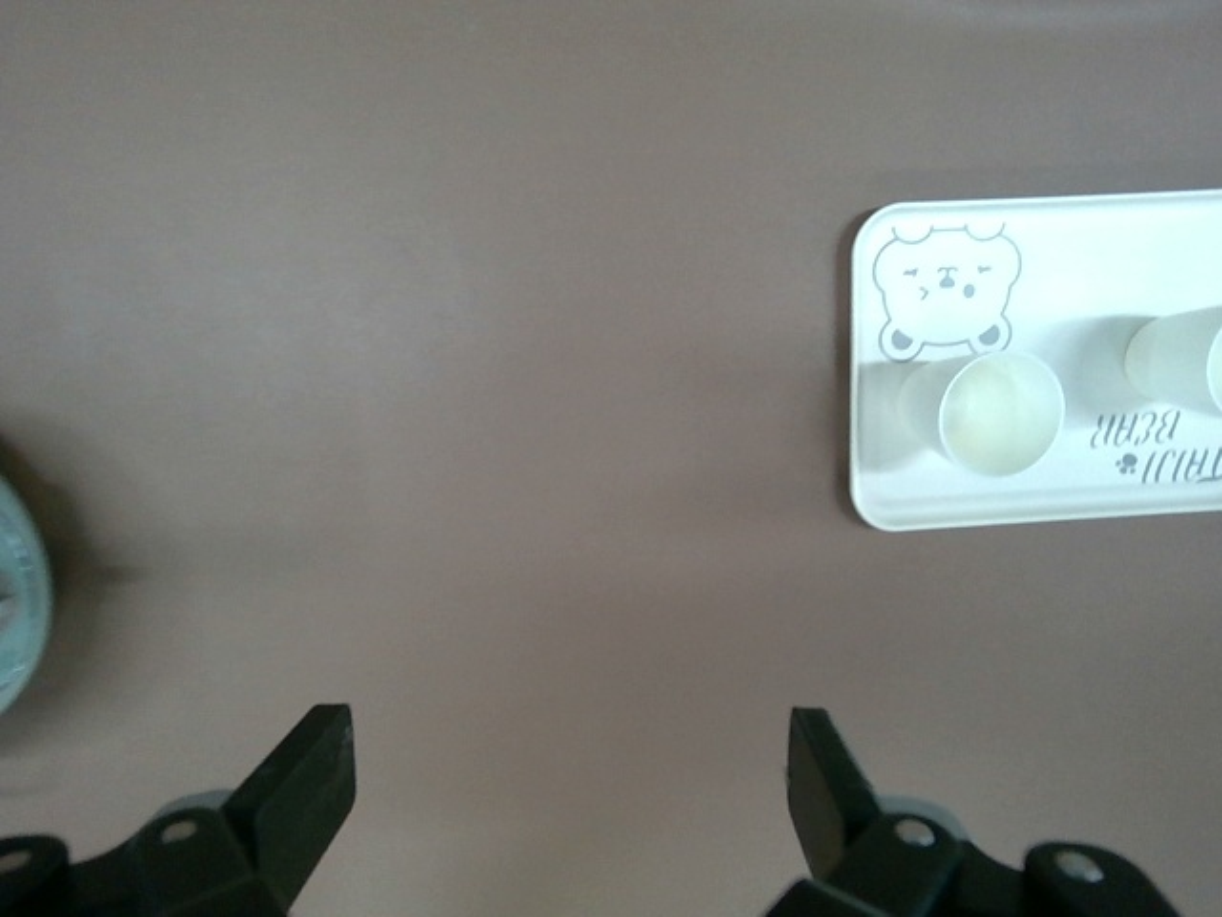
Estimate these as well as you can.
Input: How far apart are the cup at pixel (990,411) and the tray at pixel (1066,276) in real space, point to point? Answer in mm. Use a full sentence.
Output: Measured in 3D, the distance from the cup at pixel (990,411) to the tray at pixel (1066,276) is 114 millimetres.
